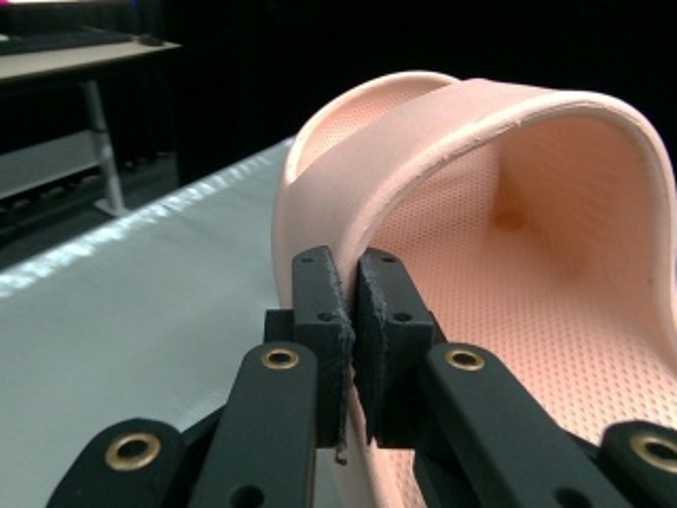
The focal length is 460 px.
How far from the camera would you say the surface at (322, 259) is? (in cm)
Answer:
10.2 cm
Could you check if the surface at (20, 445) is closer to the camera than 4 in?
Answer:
Nope
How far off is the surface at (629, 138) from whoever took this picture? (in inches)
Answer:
5.1 in
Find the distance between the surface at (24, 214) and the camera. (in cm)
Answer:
198.1 cm
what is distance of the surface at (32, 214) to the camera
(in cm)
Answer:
198.8 cm
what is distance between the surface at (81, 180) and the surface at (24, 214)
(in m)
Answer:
0.360 m
